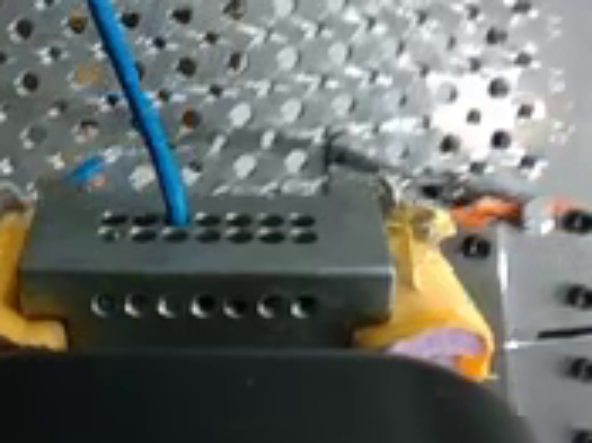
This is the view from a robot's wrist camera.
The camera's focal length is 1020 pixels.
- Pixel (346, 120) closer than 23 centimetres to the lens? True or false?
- False
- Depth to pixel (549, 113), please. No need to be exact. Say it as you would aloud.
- Forty-two centimetres
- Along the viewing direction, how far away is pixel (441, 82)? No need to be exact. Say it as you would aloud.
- Forty-one centimetres
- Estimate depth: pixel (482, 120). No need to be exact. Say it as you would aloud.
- Forty-two centimetres
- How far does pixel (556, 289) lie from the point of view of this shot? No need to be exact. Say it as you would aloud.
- Forty-three centimetres
